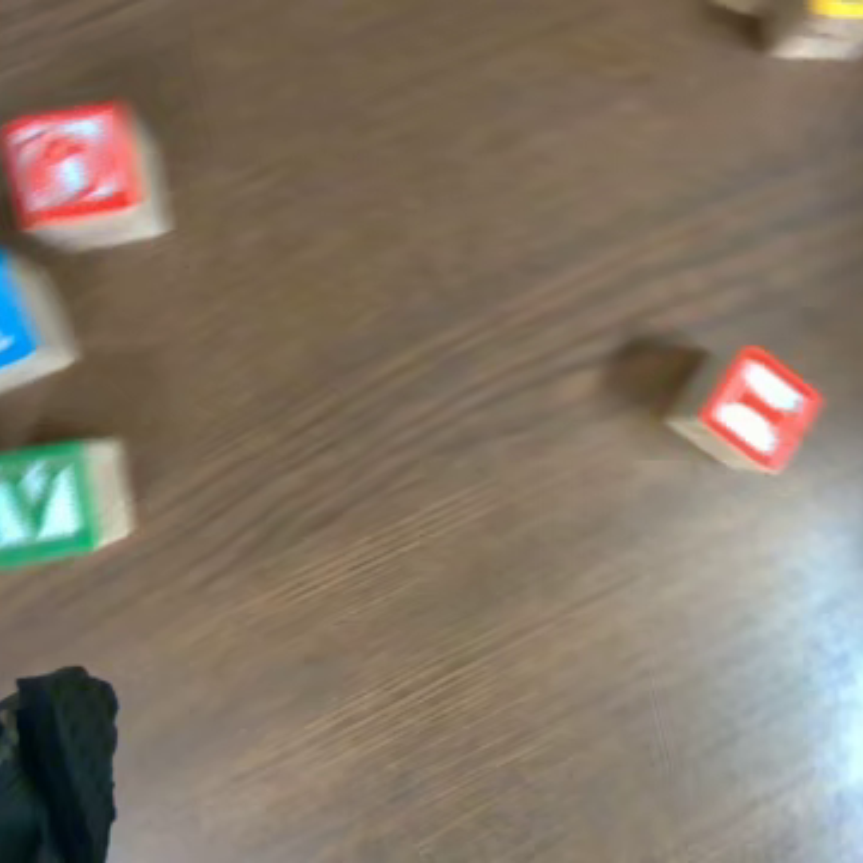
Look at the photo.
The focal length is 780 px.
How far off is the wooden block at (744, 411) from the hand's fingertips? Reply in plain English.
Straight-line range from the fingertips to the wooden block at (744, 411): 0.172 m.

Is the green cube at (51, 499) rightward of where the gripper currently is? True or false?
false

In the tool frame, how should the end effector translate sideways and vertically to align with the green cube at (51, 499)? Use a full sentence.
In the gripper frame, pointing the fingers straight at the green cube at (51, 499) calls for a shift of 0.122 m left and 0.038 m down.

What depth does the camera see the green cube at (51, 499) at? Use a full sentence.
The depth of the green cube at (51, 499) is 0.213 m.

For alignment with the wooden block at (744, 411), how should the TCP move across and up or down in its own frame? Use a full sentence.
In gripper coordinates, pointing the fingers straight at the wooden block at (744, 411) calls for a shift of 0.078 m right and 0.029 m down.

